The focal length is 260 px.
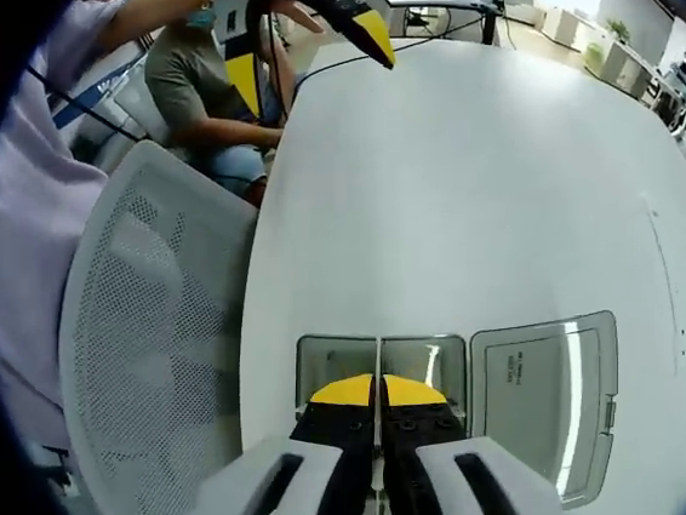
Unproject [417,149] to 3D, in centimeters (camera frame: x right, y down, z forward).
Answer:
(8.7, -13.0, 27.7)

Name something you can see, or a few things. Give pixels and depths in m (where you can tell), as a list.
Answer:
- mesh chair (155, 355)
- thin divider (378, 353): 0.167 m

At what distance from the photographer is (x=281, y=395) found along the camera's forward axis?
0.20 meters

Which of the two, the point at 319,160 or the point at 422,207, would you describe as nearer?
the point at 422,207

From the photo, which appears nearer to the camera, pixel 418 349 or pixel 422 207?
pixel 418 349

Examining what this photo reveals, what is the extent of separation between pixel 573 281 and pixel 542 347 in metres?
0.12

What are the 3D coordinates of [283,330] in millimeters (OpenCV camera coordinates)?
(-56, 67, 226)

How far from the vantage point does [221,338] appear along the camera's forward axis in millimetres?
244

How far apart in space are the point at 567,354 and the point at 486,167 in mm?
221

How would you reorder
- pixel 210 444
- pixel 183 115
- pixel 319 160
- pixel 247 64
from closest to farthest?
1. pixel 247 64
2. pixel 210 444
3. pixel 319 160
4. pixel 183 115

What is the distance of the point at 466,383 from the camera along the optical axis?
14.0 cm

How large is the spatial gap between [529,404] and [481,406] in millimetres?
36

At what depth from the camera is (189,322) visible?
221 millimetres

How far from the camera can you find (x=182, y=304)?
0.22 metres

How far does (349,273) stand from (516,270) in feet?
0.53

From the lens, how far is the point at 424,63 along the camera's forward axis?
1.196ft

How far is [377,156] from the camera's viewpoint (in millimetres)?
282

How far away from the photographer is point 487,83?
320 millimetres
